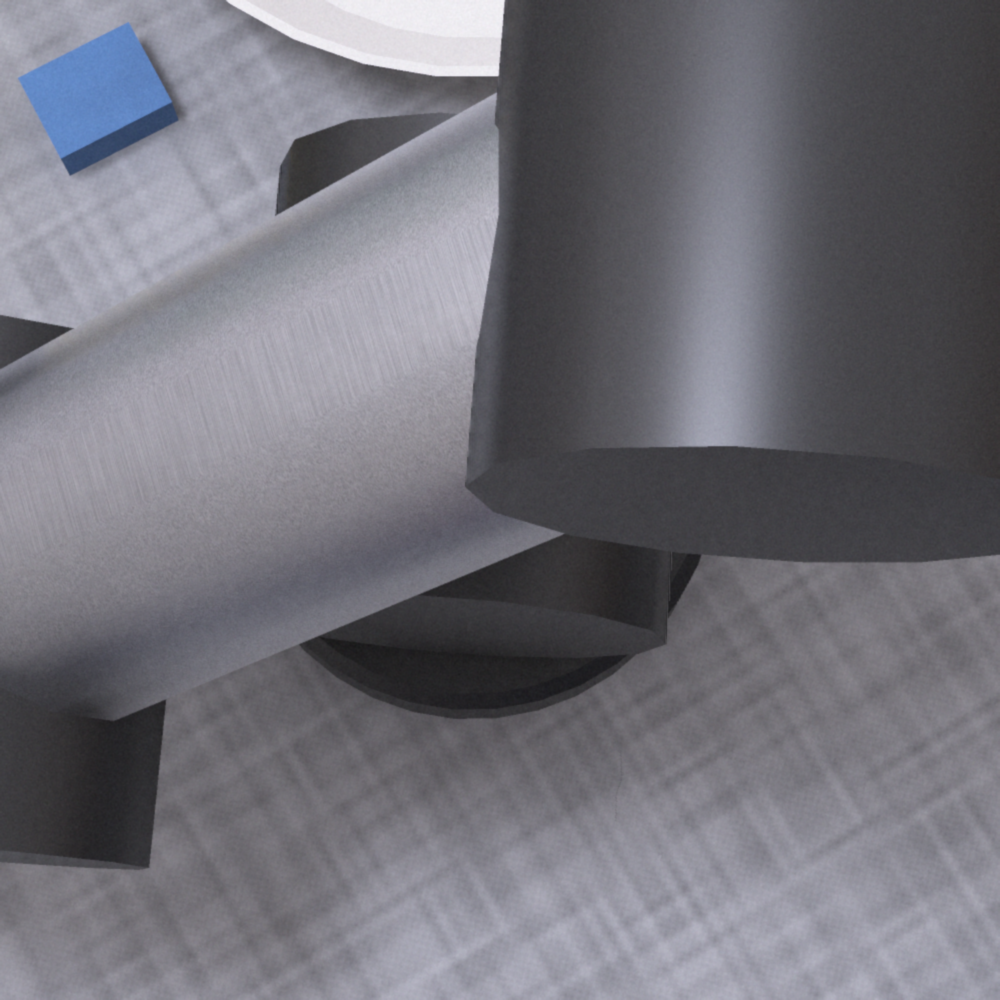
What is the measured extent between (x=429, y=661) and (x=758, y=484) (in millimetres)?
293

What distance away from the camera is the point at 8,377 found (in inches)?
21.19

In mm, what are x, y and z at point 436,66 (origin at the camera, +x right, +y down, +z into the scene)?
(-18, -122, 721)

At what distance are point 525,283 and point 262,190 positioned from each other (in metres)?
0.353

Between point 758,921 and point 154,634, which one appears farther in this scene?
point 758,921

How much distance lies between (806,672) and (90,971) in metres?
0.220

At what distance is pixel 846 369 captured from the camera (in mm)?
392

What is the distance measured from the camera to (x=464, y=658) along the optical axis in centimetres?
70.1

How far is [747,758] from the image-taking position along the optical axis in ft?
2.399

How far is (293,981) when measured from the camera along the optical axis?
0.719m

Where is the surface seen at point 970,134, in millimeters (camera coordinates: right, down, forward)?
(74, -58, 405)

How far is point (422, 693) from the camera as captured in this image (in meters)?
0.700

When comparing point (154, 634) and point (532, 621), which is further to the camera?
point (532, 621)

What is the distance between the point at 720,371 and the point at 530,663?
315 millimetres

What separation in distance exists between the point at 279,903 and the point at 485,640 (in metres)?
0.125

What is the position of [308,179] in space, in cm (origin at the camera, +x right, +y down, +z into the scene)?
(-4.6, -7.7, 61.5)

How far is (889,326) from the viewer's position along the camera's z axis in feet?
1.291

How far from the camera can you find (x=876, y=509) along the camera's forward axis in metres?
0.432

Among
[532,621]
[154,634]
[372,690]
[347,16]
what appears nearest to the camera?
[154,634]

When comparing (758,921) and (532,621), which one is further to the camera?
(758,921)

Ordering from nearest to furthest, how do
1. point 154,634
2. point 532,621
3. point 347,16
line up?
point 154,634 → point 532,621 → point 347,16

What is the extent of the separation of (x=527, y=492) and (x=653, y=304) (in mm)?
54

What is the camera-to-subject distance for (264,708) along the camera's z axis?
2.405 ft
